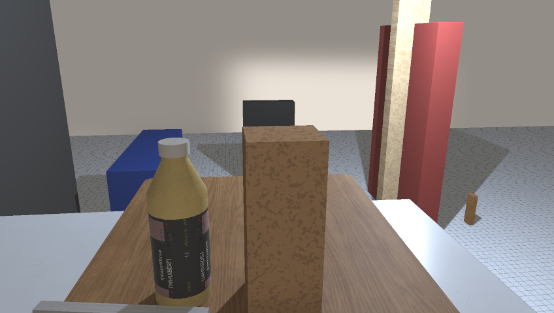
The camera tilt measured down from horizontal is 17°.
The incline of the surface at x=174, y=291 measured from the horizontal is 90°.
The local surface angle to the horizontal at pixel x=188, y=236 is 90°.
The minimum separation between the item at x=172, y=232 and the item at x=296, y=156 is 4 cm.
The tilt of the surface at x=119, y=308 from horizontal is 0°.
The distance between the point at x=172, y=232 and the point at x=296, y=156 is 14 cm.
